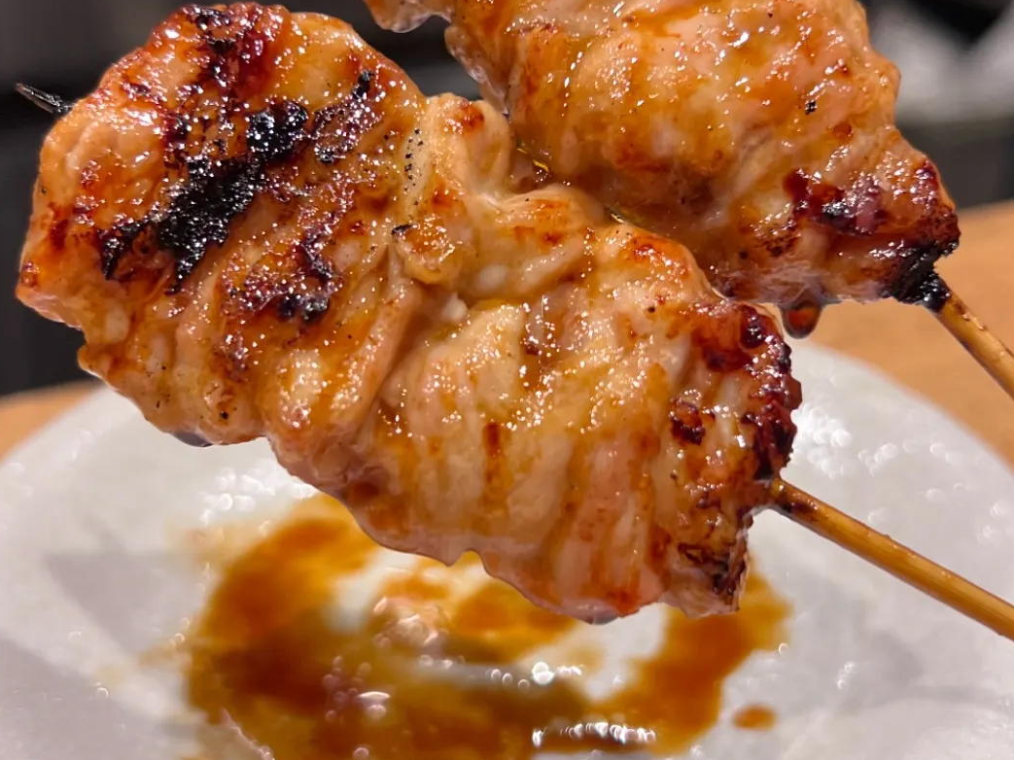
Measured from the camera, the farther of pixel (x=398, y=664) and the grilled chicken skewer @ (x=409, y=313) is pixel (x=398, y=664).
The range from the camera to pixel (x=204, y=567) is 28 centimetres.
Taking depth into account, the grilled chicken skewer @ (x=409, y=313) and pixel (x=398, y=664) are 7 centimetres apart.
